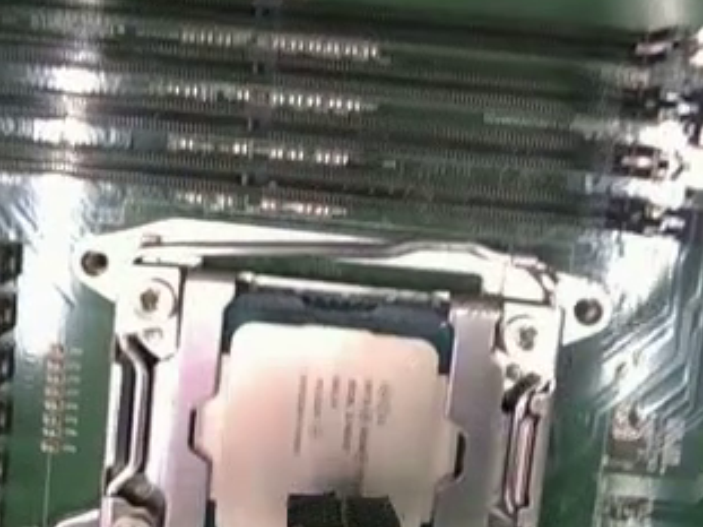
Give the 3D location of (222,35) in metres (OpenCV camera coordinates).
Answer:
(-0.024, -0.043, 0.166)

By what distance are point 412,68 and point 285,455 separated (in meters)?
0.08

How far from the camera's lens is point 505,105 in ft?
0.56

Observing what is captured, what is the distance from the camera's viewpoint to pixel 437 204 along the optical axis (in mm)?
172

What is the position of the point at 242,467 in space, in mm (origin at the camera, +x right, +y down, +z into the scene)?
(-21, 38, 173)

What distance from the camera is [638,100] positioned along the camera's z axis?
16.8 cm

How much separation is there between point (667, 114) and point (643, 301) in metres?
0.04

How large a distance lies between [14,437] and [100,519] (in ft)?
0.08

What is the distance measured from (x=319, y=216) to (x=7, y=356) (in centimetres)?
6.8

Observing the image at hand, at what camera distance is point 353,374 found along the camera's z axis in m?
0.17

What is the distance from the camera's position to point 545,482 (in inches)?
7.23

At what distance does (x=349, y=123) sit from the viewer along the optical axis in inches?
6.65

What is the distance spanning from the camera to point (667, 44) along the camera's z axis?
16.2 centimetres

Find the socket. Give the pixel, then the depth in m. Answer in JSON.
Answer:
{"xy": [333, 408], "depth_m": 0.171}

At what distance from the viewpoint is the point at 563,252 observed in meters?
0.18
